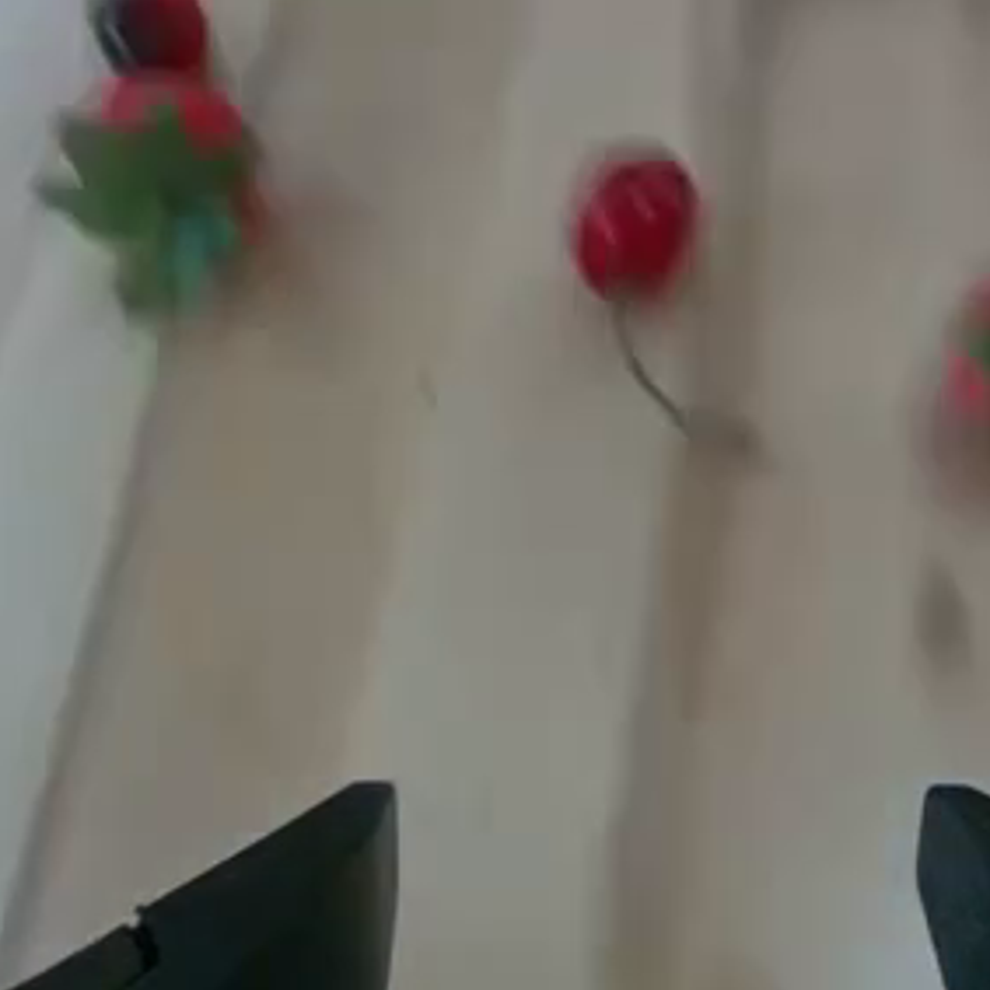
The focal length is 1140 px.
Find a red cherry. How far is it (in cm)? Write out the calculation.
Location: (638, 197)
Edge pixels: (634, 152), (634, 295)
Size in the image = 295 - 152 = 143 px
Actual size ≈ 2.5 cm
Depth = focal length · actual size / size in the image = 1140 · 2.5 / 143 = 19.9 cm
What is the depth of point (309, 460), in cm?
20.7
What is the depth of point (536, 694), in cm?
18.7
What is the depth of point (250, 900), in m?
0.078
